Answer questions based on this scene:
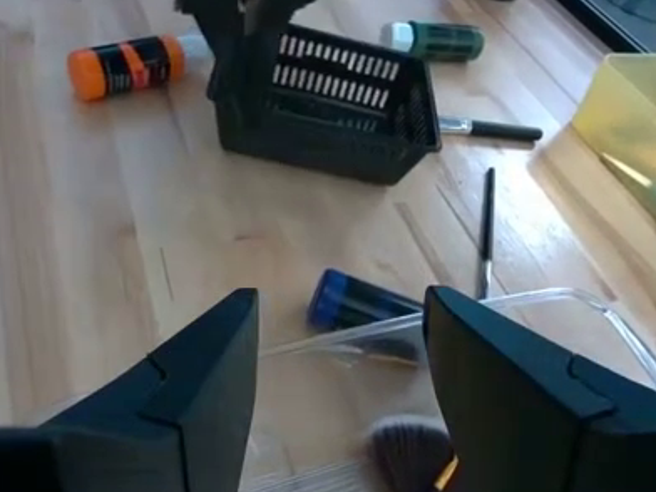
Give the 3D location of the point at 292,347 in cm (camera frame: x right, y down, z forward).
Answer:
(-2.0, 5.5, 30.0)

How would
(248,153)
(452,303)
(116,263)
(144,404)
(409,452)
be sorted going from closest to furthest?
(144,404)
(452,303)
(409,452)
(116,263)
(248,153)

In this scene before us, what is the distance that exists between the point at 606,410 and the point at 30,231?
308 millimetres

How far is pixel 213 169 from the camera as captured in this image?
14.37 inches

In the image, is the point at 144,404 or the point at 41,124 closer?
the point at 144,404

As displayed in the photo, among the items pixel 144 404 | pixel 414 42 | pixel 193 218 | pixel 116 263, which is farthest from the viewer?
pixel 414 42

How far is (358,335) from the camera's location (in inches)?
11.68

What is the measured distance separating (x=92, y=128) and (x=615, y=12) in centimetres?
360.7

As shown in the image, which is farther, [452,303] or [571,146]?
[571,146]

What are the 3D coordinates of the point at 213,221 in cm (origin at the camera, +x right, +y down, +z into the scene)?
(-7.2, -1.5, 33.8)

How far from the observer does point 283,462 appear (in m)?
0.262

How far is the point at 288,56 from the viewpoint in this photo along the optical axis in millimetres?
396

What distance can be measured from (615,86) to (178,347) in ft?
1.643

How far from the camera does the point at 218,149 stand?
1.238 feet

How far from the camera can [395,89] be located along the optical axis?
0.409 meters

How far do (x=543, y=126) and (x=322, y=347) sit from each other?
1.094 ft

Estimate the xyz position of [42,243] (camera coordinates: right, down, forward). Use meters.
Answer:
(-0.159, -0.001, 0.296)

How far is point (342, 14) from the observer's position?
54.4cm

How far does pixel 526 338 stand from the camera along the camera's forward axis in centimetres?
8.5

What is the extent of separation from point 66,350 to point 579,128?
1.545 feet

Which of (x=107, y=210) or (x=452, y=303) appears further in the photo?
(x=107, y=210)

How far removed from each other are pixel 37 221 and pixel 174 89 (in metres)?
0.155

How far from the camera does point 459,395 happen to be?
10.0cm
